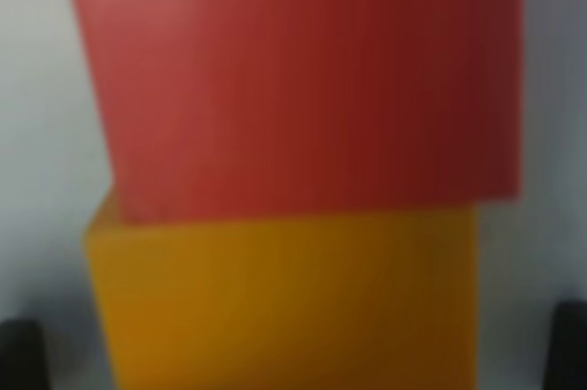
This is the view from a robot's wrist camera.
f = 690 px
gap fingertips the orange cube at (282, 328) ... 0.03 m
